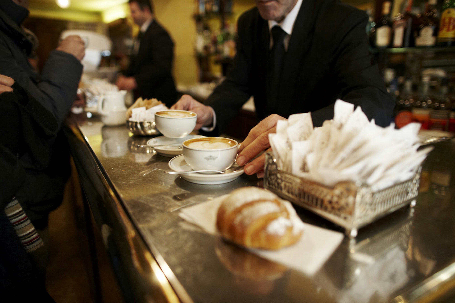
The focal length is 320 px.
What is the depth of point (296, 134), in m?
0.531
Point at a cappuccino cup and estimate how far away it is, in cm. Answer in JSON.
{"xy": [210, 152], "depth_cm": 57.4}
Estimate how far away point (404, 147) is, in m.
0.466
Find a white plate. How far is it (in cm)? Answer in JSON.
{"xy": [201, 177], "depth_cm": 57.7}
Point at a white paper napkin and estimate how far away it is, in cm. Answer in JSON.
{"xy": [285, 256], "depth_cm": 38.3}
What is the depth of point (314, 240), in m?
0.406
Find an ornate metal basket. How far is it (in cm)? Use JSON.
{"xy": [341, 197], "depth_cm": 42.9}
